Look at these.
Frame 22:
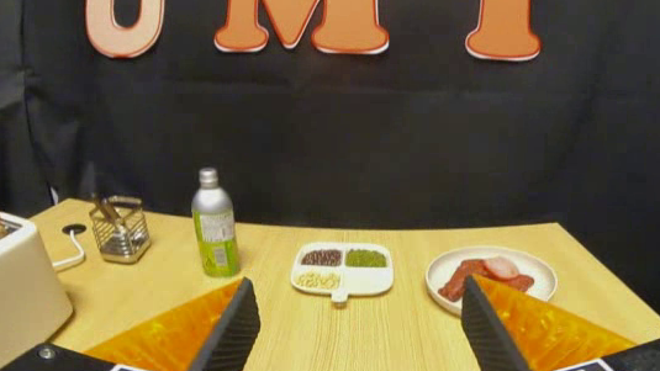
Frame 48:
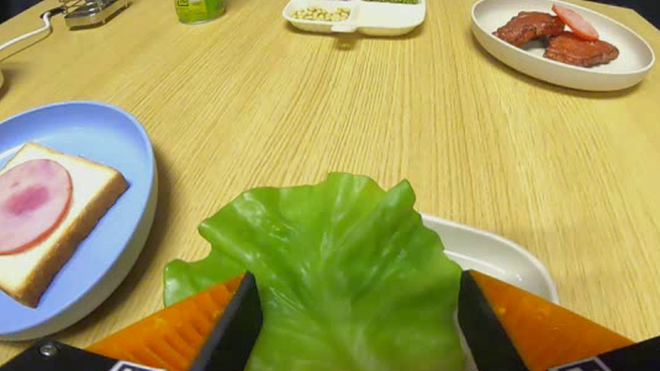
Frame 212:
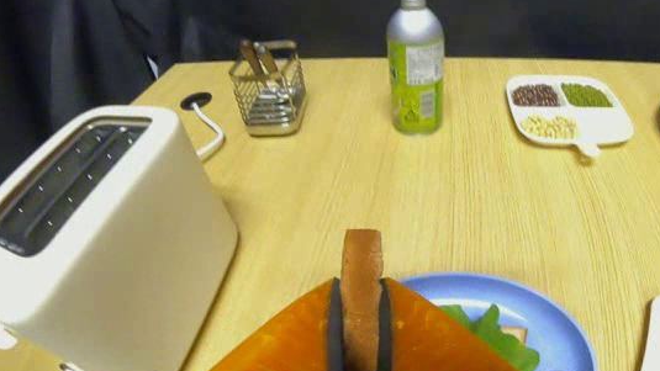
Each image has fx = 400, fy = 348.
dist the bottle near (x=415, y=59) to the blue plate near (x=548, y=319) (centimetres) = 31.5
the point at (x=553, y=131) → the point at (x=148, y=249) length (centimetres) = 44.1
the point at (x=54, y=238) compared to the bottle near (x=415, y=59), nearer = point at (x=54, y=238)
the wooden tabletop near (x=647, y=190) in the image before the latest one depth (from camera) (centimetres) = 21.8
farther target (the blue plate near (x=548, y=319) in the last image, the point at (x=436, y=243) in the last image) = point at (x=436, y=243) in the last image
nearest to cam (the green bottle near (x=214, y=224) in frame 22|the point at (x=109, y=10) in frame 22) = green bottle near (x=214, y=224) in frame 22
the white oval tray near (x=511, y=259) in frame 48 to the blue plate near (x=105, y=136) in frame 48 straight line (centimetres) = 27.7
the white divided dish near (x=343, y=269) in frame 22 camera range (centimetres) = 62.7
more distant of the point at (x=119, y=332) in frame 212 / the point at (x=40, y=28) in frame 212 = point at (x=40, y=28) in frame 212
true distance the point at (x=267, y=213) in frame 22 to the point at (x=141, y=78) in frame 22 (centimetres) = 45.8
